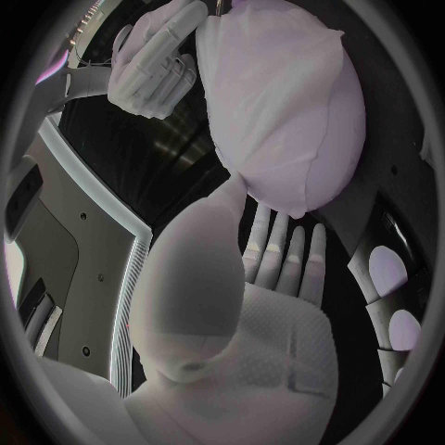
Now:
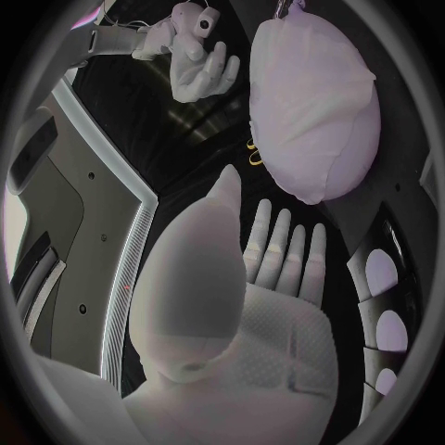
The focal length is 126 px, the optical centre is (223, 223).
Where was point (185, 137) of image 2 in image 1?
[173, 165]
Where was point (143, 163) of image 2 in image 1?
[133, 197]
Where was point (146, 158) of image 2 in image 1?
[136, 191]
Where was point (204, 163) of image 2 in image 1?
[193, 188]
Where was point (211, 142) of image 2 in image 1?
[199, 165]
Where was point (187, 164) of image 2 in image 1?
[177, 192]
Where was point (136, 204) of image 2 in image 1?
[130, 239]
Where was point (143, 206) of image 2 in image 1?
[137, 240]
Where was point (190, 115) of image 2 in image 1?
[175, 142]
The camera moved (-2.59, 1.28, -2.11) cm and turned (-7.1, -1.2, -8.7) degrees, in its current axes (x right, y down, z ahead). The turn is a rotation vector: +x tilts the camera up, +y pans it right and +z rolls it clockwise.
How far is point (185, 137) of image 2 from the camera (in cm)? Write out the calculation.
In image 1: (173, 165)
Lens distortion: too large to triangulate
Depth ~ 111.4 cm
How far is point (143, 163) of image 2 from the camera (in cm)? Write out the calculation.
In image 1: (133, 197)
Lens distortion: too large to triangulate
Depth ~ 129.6 cm
